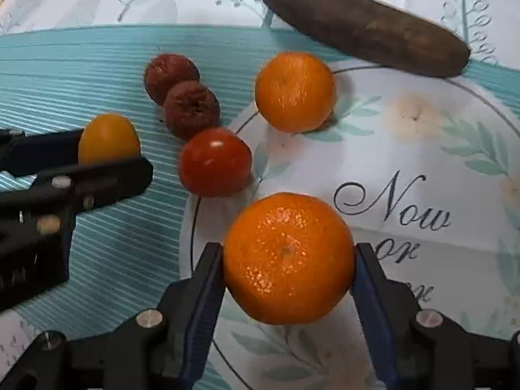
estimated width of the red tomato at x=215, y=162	0.03 meters.
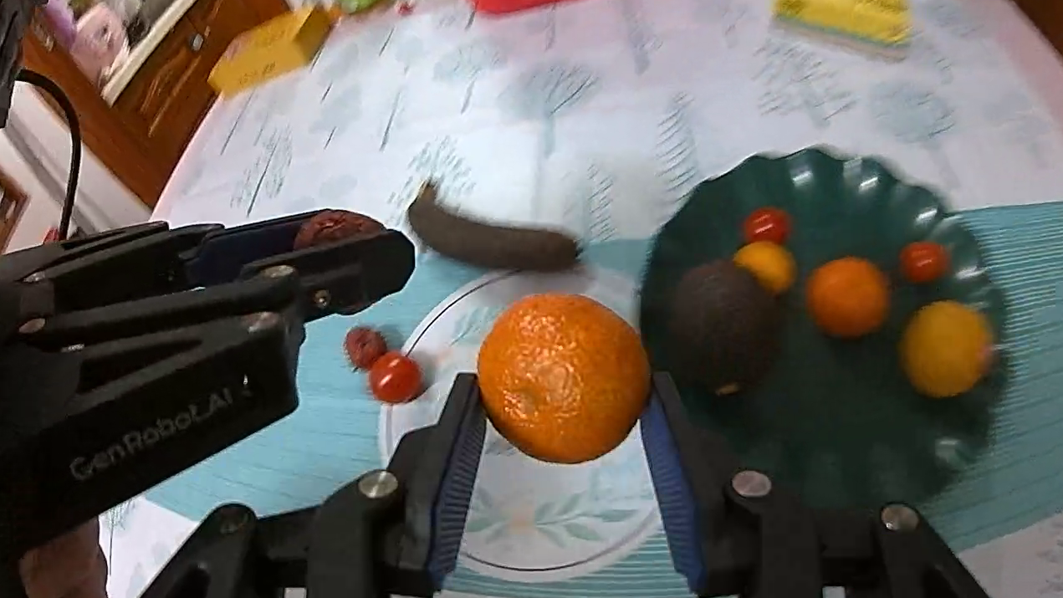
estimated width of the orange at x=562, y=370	0.04 meters.
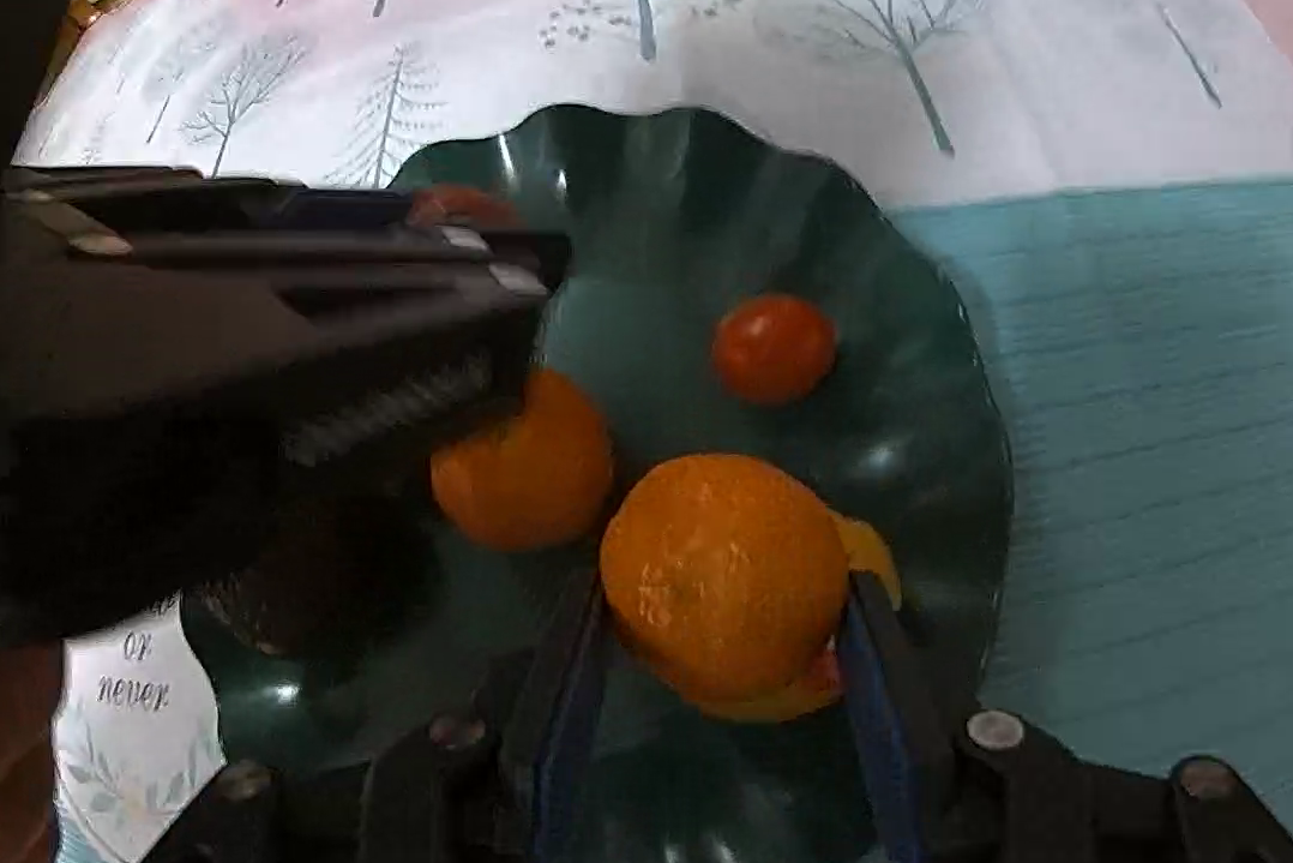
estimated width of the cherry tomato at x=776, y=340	0.03 meters.
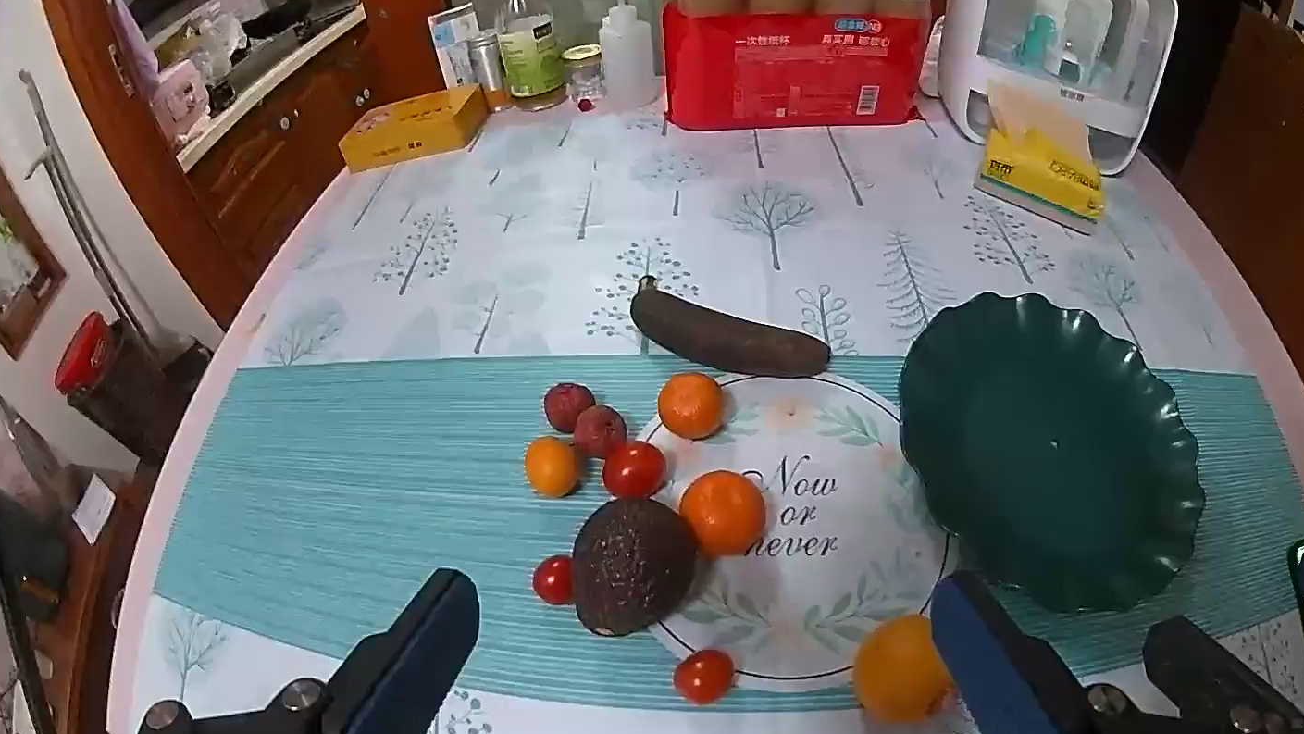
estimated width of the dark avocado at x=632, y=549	0.06 meters.
